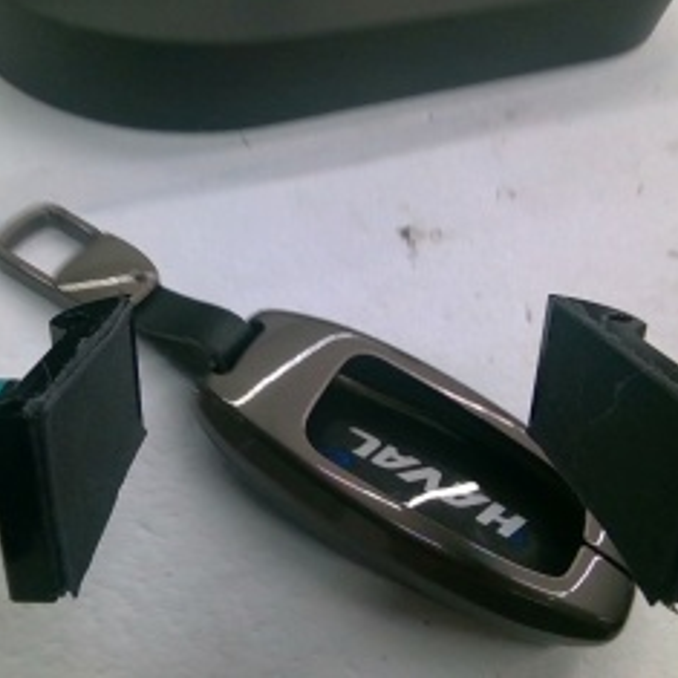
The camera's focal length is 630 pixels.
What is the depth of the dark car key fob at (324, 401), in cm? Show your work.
Physical span ≈ 3.8 cm
Endpoints: (275, 499), (359, 332)
Apparent span = √((359 - 275)² + (499 - 332)²) = 187 px
Distance from the camera = focal length · physical span / apparent span = 630 · 3.8 / 187 = 12.8 cm
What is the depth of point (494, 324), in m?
0.16
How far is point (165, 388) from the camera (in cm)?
13.9
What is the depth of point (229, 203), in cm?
17.4
